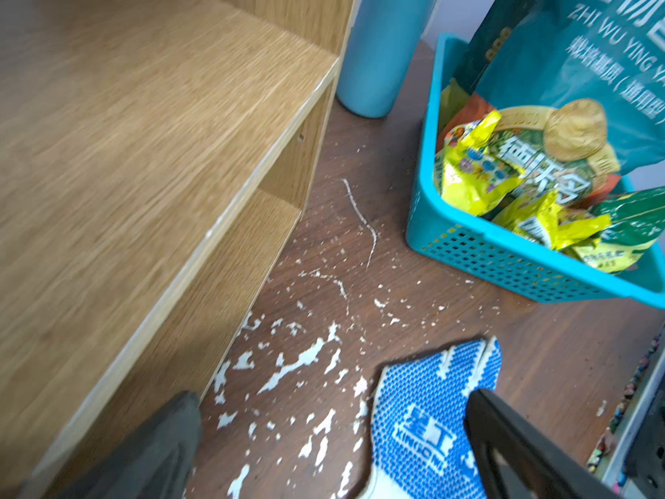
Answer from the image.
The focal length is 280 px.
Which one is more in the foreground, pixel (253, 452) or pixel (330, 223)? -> pixel (253, 452)
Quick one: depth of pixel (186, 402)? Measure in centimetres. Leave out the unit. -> 8.9
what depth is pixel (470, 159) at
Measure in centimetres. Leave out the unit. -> 26.1
